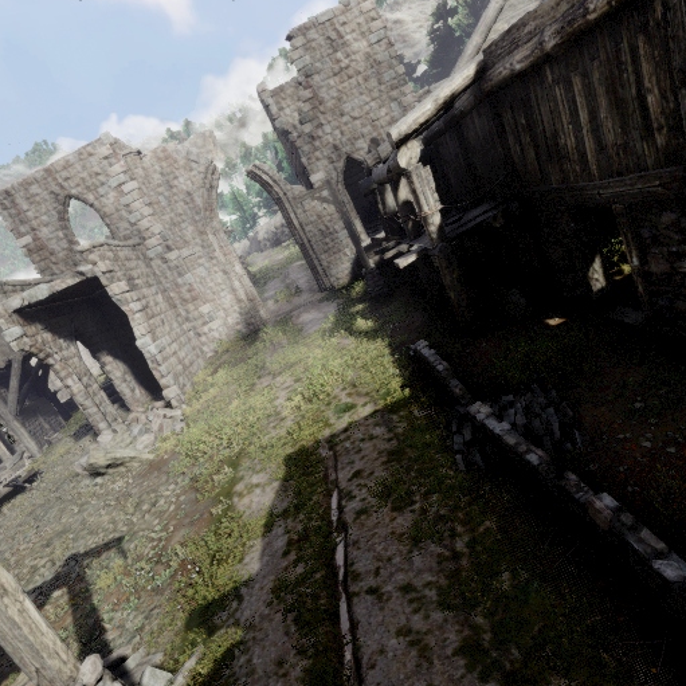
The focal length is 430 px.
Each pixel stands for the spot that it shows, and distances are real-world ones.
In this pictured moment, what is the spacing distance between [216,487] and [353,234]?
10394mm

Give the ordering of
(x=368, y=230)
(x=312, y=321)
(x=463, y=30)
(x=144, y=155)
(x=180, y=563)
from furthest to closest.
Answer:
1. (x=463, y=30)
2. (x=368, y=230)
3. (x=144, y=155)
4. (x=312, y=321)
5. (x=180, y=563)

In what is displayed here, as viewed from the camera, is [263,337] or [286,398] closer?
[286,398]

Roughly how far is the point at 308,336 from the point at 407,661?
493 inches

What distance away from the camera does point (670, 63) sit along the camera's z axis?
5.08 meters

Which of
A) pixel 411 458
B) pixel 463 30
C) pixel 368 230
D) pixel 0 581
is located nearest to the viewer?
pixel 0 581

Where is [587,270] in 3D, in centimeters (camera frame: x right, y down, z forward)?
(479, -143, 848)

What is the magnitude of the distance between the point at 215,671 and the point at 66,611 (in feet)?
15.9

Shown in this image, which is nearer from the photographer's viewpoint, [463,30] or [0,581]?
[0,581]

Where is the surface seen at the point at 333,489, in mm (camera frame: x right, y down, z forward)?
(-172, 2562, 7555)

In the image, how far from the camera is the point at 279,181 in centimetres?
2006

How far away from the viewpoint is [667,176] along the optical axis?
570 cm

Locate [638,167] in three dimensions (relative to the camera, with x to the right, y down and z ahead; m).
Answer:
(4.25, -2.54, 6.23)

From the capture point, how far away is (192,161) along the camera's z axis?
1944cm

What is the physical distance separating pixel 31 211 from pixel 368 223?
17.1 metres

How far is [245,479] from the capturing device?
9.23 meters

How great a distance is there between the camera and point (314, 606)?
5442 millimetres

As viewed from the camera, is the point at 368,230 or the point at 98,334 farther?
the point at 368,230

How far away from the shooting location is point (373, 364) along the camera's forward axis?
36.5 ft

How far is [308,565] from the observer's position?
20.1 feet

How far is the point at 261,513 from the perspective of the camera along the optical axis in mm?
7829

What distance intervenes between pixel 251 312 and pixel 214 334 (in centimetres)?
211

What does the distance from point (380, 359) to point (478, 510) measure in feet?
19.5
